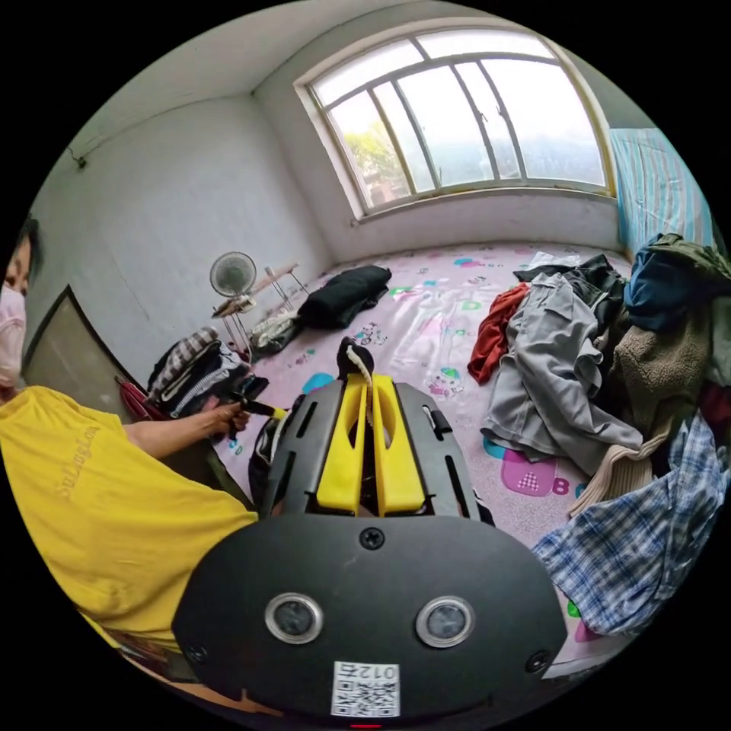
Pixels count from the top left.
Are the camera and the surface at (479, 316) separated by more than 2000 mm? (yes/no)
No
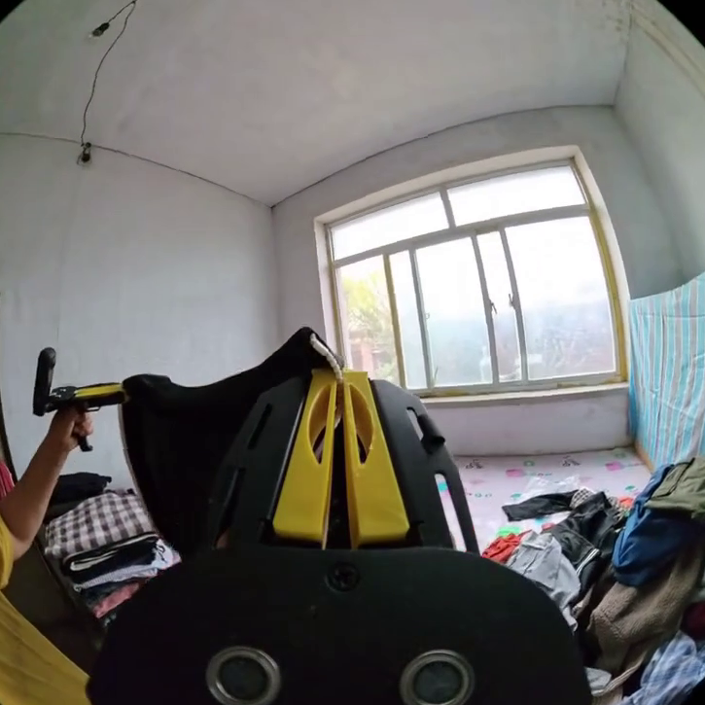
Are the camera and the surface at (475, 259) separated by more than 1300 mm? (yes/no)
Yes
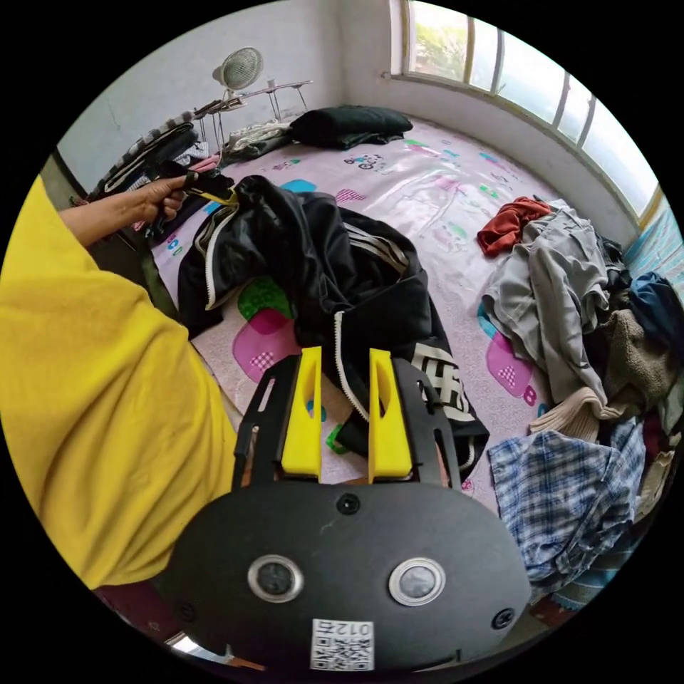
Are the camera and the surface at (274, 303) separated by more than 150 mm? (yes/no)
Yes
